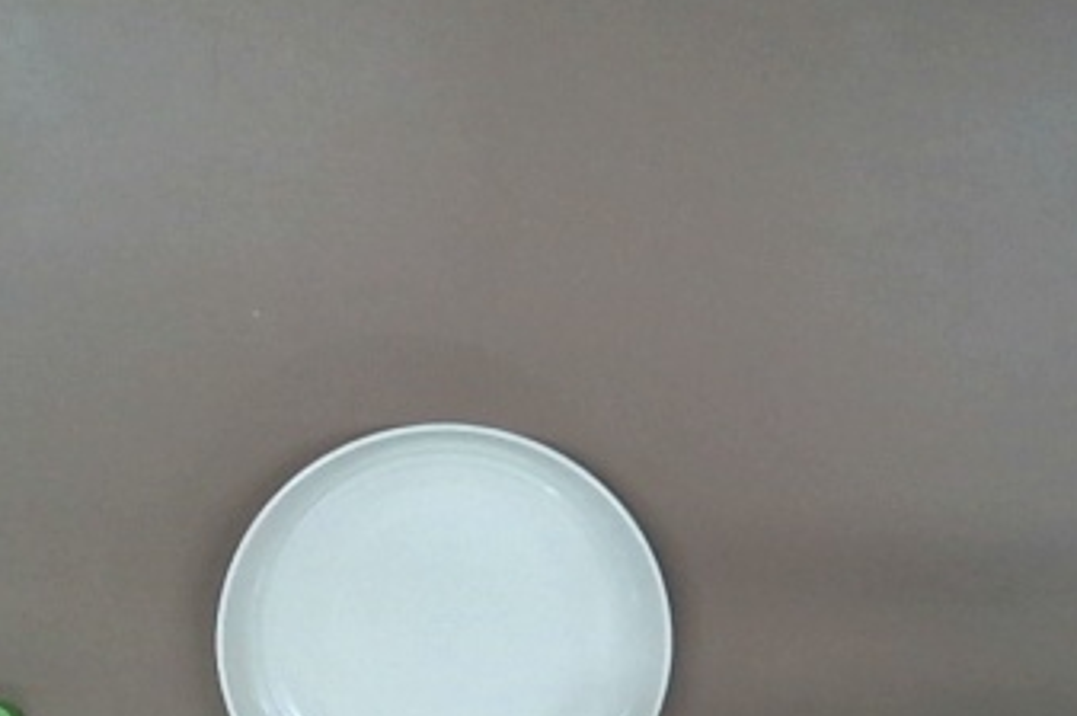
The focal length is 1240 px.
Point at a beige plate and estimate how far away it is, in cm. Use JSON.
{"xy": [449, 640], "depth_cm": 56.3}
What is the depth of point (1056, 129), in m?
0.53
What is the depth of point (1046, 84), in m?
0.53
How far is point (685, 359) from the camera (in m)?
0.55
